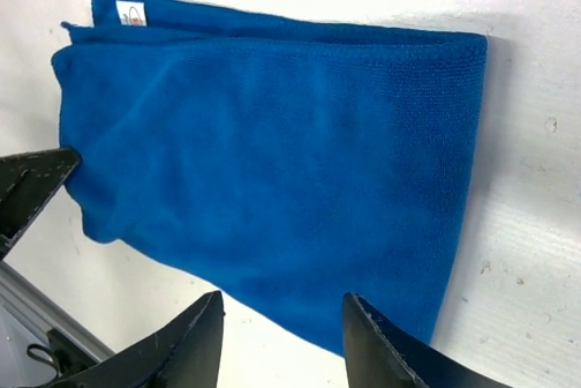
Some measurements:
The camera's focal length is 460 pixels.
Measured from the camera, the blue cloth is 23 centimeters away.
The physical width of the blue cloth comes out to 17 centimeters.
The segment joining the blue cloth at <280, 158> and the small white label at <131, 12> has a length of 14 centimeters.
